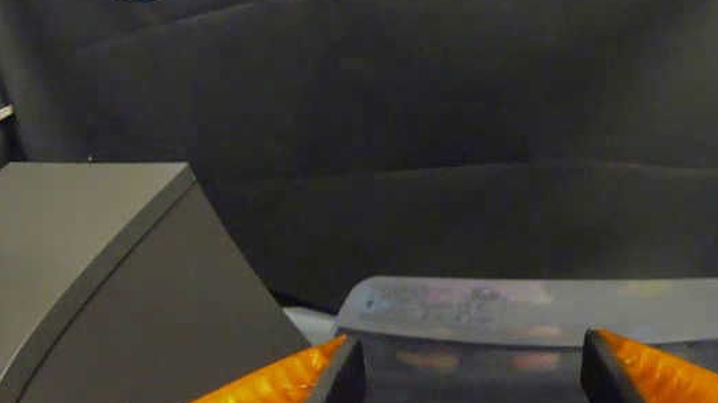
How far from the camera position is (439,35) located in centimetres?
60.0

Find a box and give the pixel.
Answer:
[54,287]

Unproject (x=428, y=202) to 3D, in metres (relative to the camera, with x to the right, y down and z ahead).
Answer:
(0.125, 0.002, 0.799)

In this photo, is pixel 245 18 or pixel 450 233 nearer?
pixel 245 18

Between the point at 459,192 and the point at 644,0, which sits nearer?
the point at 644,0

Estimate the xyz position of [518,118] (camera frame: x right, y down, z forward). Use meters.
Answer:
(0.246, -0.148, 0.649)

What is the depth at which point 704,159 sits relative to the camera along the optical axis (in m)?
0.587

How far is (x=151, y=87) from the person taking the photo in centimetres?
80.4

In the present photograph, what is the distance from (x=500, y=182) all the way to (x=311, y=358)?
65.2 cm

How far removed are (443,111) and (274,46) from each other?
30.7cm

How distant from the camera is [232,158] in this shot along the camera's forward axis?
859mm

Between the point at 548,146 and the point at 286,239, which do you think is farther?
the point at 286,239

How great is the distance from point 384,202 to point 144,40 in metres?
0.593

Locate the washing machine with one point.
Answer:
(532, 315)

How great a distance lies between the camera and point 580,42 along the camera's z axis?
1.773ft

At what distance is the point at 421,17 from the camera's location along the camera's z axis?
588 millimetres

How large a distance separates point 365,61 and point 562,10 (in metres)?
0.312

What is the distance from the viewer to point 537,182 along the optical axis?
712 millimetres

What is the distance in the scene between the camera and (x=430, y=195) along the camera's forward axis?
78.9 centimetres
